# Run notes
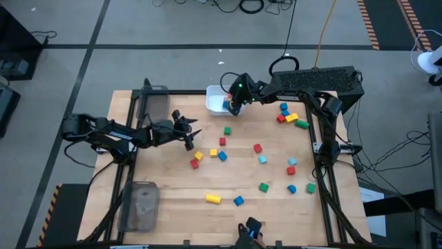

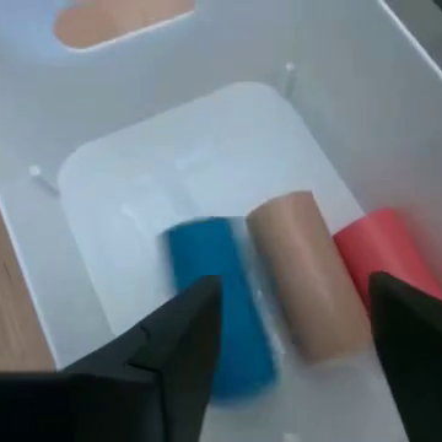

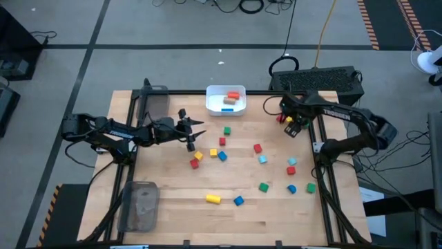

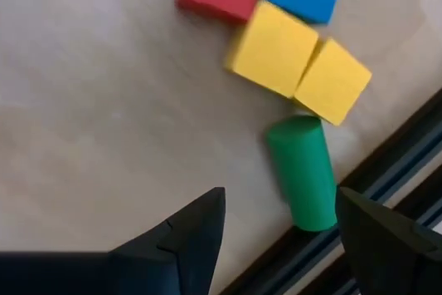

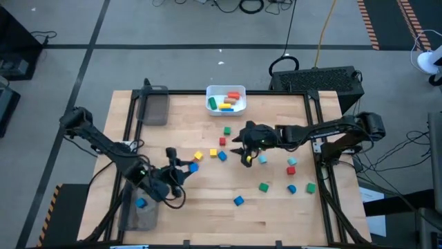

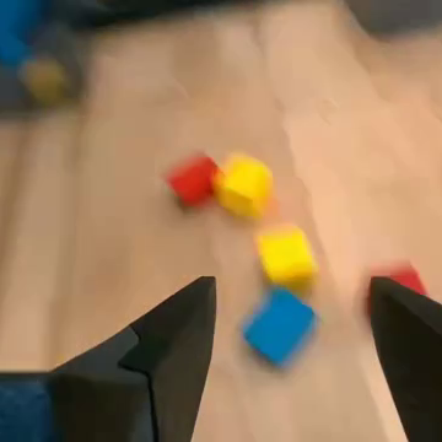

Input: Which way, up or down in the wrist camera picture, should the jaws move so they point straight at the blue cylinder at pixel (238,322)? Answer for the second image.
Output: down
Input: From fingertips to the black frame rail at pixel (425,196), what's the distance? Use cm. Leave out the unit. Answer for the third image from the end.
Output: 13.8
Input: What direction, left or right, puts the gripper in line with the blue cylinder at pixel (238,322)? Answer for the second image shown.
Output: left
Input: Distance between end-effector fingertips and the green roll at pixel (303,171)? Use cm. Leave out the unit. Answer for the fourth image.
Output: 3.1
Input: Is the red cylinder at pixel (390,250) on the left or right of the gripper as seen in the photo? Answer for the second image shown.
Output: right
